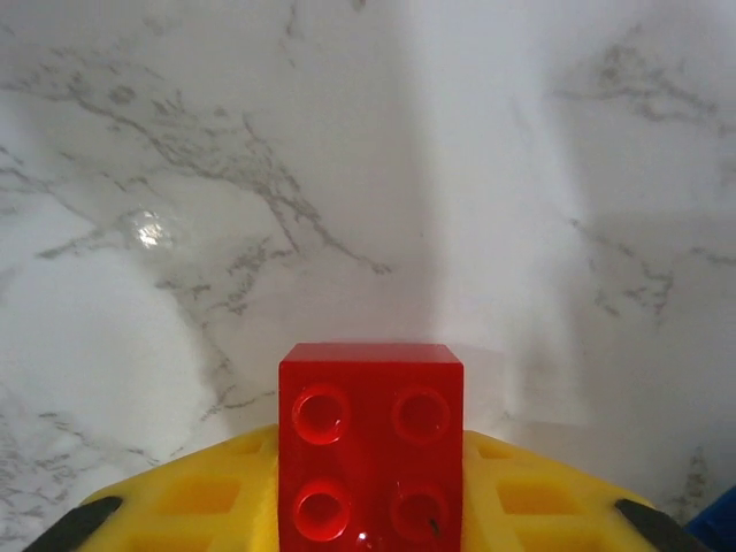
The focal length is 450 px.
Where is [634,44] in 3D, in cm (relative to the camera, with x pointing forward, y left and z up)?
(9.9, -5.9, 5.2)

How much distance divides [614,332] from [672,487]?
3.7 cm

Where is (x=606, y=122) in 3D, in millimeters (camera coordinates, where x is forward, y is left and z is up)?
(99, -53, 35)

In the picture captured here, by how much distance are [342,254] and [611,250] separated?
0.196ft

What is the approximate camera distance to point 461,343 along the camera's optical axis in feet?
0.331

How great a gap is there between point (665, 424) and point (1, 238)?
6.15 inches

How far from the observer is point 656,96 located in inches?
3.89

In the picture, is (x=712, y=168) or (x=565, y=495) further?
(x=712, y=168)

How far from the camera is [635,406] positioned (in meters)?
0.100

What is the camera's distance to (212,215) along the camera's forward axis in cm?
10.2

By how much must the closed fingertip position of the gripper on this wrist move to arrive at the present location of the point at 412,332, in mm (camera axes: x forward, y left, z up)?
(8, -9, 24)

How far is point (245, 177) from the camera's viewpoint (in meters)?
0.101

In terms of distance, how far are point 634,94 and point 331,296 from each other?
0.263 feet

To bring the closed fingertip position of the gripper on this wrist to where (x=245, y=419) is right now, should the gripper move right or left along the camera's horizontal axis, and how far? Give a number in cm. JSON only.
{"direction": "left", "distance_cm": 2.8}

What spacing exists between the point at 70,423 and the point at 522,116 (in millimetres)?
124

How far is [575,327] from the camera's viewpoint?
0.328ft

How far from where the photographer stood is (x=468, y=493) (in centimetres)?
6.6

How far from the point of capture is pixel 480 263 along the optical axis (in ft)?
0.329

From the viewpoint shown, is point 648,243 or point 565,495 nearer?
point 565,495

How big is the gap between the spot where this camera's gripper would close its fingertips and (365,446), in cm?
2.1

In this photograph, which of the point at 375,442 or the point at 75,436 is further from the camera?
the point at 75,436

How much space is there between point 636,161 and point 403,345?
0.215ft

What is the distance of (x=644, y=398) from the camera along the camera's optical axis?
0.328ft

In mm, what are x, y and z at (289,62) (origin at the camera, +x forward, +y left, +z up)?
(101, 18, 49)
